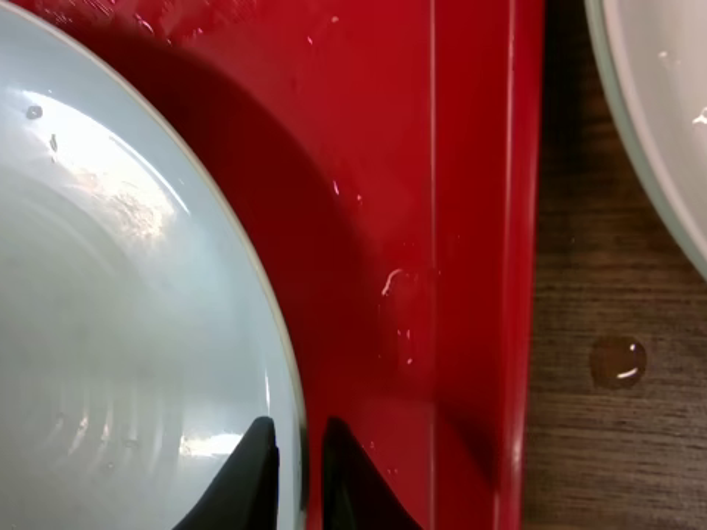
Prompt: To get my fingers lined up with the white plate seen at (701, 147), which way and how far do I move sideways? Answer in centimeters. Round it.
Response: right: 7cm

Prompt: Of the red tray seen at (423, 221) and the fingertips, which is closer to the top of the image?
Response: the red tray seen at (423, 221)

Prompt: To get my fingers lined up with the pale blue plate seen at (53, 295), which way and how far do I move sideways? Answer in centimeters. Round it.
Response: left: 6cm

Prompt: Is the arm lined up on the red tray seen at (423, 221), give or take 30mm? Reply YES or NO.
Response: NO

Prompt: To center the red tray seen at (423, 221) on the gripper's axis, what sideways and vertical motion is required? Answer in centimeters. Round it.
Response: right: 3cm / up: 4cm

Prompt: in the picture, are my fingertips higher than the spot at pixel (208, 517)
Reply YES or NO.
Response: YES

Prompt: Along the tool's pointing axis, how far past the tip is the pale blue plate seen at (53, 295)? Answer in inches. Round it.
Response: 1in

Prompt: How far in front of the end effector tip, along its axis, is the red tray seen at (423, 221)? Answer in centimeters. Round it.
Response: 2cm

